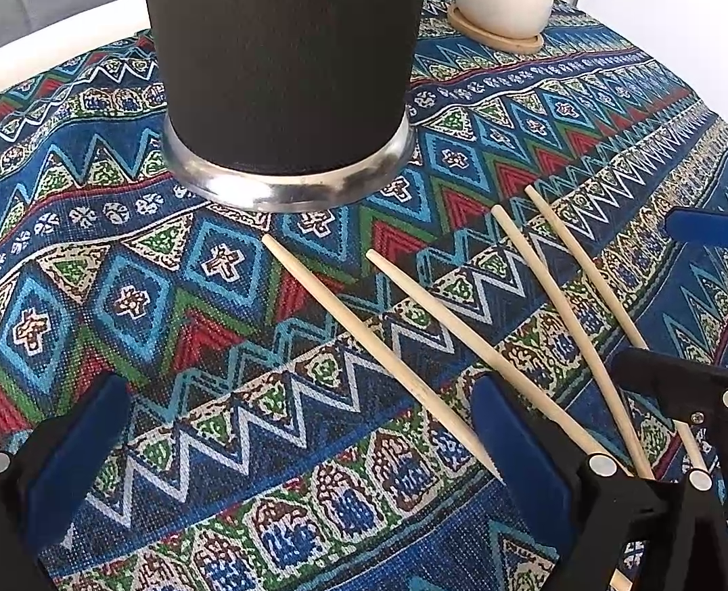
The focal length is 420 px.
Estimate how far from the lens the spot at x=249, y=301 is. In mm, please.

About 131 millimeters

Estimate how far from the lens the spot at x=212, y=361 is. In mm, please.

About 118 millimeters

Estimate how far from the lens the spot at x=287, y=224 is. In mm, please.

About 150 millimeters

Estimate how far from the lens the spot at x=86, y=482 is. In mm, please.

About 75 millimeters

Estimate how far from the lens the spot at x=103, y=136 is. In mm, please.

About 161 millimeters

